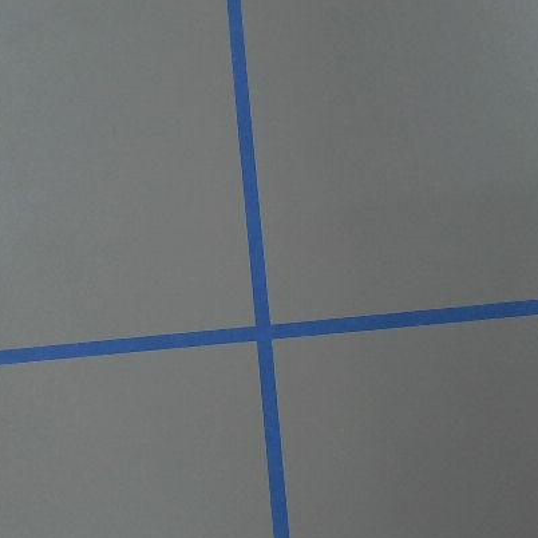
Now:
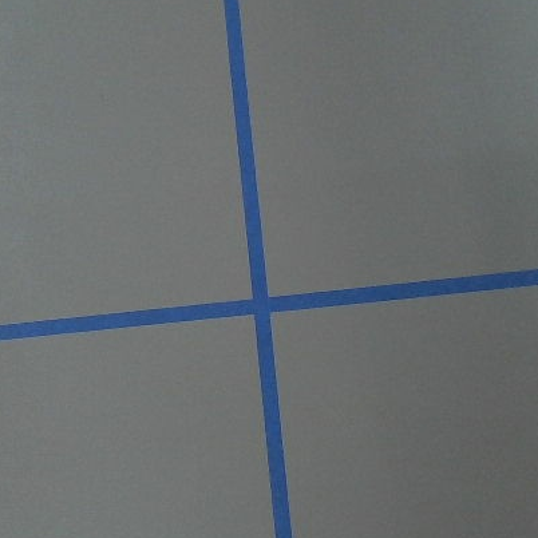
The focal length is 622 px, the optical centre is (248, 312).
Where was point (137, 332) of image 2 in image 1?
[144, 357]
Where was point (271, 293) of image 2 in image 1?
[272, 321]
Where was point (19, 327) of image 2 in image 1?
[32, 350]
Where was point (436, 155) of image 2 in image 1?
[432, 191]
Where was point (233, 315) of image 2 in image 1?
[236, 341]
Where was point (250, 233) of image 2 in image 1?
[254, 263]
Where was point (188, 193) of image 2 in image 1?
[194, 225]
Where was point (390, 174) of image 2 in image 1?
[387, 208]
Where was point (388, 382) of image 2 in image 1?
[385, 407]
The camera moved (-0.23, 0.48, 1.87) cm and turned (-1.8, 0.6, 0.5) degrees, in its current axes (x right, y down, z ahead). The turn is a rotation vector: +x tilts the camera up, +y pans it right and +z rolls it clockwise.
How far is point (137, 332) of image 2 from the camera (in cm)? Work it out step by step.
Same point in image 1: (144, 357)
Lens distortion: small
Corrected for the turn = (144, 357) rotated by (1.8, -0.6, -0.5) degrees = (138, 338)
Shift in y = 338 - 332 = 6 px, too small to triangulate
Depth by eye ≈ 40.0 cm
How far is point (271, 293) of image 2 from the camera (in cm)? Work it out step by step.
Same point in image 1: (272, 321)
Lens distortion: small
Corrected for the turn = (272, 321) rotated by (1.8, -0.6, -0.5) degrees = (265, 301)
Shift in y = 301 - 293 = 8 px, too small to triangulate
Depth by eye ≈ 39.7 cm
